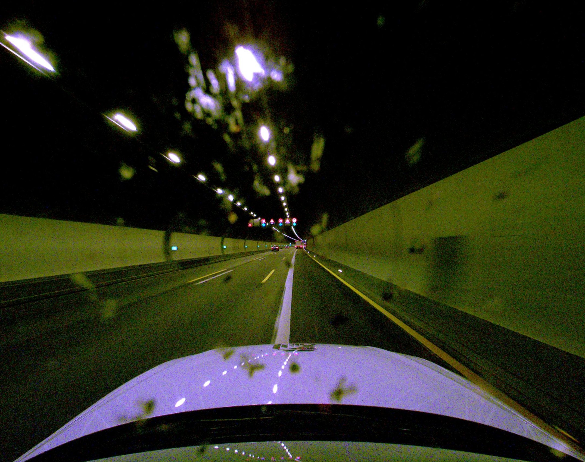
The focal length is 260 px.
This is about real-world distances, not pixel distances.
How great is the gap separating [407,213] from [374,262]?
3880 millimetres

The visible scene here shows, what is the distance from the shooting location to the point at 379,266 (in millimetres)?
11349

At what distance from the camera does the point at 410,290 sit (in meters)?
7.82

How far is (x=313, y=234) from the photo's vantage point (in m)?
51.7

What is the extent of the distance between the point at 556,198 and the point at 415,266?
445 cm

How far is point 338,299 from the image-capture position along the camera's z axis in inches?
288

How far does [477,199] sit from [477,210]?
0.22 m

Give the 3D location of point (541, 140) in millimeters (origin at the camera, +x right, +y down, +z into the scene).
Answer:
(3613, -1290, 3922)

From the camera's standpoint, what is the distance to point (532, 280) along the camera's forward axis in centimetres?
405

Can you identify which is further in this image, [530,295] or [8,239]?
[8,239]

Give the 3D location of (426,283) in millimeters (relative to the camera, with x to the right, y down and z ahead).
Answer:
(3617, 1398, 7072)

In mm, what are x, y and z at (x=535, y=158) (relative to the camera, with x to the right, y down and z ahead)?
(3659, -1072, 4057)

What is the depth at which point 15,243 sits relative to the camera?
12.2 m

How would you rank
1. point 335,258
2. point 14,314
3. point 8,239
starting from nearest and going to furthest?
point 14,314, point 8,239, point 335,258

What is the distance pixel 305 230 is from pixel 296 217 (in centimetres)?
1649

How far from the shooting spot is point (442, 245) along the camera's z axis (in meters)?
6.69

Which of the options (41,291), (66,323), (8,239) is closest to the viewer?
(66,323)

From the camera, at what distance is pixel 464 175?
5.61 meters

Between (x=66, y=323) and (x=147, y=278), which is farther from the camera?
(x=147, y=278)

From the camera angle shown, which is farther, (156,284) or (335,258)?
(335,258)

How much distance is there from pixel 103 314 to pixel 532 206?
832cm

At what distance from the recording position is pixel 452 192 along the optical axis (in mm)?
6191

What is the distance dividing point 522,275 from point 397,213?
5.46 metres
